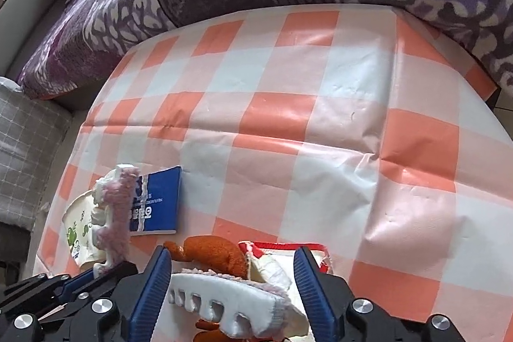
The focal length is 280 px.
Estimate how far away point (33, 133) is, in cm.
110.8
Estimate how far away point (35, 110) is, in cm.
108.5
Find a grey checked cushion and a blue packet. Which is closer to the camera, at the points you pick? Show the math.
Grey checked cushion: pixel (16, 134), depth ≈ 103.2 cm
Blue packet: pixel (154, 213), depth ≈ 23.3 cm
Depths: 23.3 < 103.2
Answer: blue packet
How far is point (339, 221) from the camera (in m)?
0.16
